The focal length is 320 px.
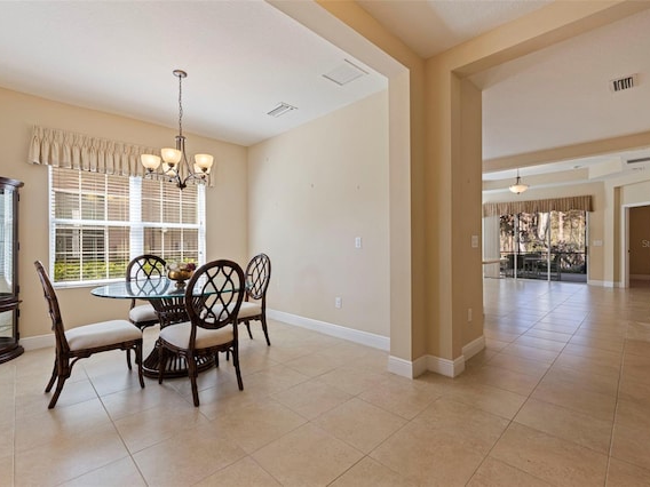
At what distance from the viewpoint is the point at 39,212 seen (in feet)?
11.9

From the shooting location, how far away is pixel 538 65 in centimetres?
305

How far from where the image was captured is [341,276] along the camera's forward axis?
410 cm

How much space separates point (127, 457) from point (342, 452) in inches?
47.2

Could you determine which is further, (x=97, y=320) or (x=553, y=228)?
(x=553, y=228)

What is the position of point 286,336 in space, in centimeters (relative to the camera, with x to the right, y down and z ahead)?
(-50, 119, 410)

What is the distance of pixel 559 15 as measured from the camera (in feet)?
7.23

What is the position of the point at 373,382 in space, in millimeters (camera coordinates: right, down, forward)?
(409, 1185, 2756)

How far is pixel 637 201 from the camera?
7.73m

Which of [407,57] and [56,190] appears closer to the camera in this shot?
[407,57]

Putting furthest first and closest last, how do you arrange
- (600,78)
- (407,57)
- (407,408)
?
(600,78)
(407,57)
(407,408)

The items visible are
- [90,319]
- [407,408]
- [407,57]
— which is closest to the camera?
[407,408]

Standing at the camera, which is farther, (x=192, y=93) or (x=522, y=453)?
(x=192, y=93)

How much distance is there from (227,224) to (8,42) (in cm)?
317

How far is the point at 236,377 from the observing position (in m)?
2.80

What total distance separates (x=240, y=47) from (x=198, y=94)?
1.11 meters

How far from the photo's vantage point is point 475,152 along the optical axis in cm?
337

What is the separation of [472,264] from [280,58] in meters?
2.73

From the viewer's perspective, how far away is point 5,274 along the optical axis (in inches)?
130

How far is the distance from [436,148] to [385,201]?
0.87 metres

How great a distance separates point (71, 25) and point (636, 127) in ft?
22.1

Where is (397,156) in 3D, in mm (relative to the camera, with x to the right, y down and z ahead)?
(646, -785, 2905)

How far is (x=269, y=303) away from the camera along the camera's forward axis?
16.8 feet
